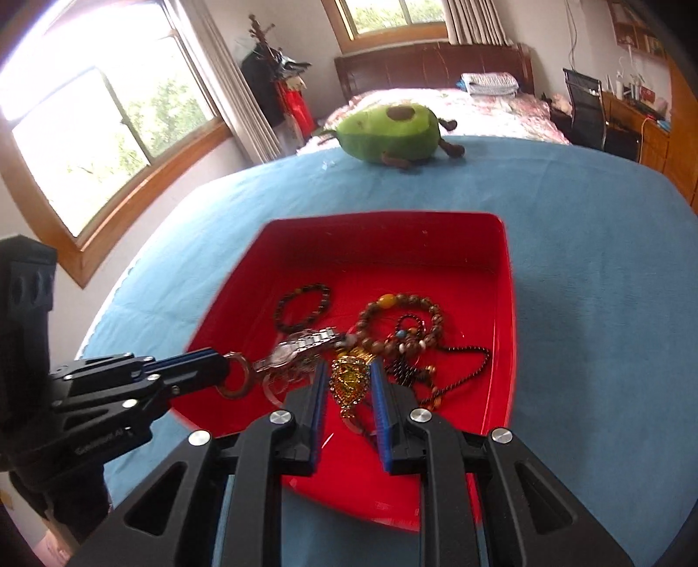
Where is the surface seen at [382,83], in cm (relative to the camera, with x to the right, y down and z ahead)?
(31.8, -199.1, 189.7)

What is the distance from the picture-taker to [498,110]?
4.315ft

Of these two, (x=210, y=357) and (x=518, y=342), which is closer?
(x=210, y=357)

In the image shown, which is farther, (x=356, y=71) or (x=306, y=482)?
(x=356, y=71)

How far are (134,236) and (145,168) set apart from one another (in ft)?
1.505

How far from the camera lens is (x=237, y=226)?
1.525 feet

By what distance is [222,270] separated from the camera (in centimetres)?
38.6

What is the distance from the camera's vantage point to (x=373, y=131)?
1.251ft

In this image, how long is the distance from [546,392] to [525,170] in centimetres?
34.2

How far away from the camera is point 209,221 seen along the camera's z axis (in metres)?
0.540

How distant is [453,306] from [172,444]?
33.6 centimetres

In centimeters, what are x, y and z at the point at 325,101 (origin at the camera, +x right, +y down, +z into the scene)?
(-22.8, -198.0, 218.5)

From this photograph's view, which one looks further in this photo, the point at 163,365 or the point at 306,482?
the point at 306,482

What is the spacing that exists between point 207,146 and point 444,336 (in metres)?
1.935

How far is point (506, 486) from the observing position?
45 mm

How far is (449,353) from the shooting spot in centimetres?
20.7

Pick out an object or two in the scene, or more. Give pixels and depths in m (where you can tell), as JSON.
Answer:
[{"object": "window", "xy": [100, 131]}, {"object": "gold pendant", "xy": [349, 380], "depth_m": 0.131}, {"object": "brown ring", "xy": [238, 382]}, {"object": "avocado plush", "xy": [393, 131], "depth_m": 0.368}, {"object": "silver watch", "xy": [301, 345], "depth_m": 0.239}]

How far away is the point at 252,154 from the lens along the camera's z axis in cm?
171.4
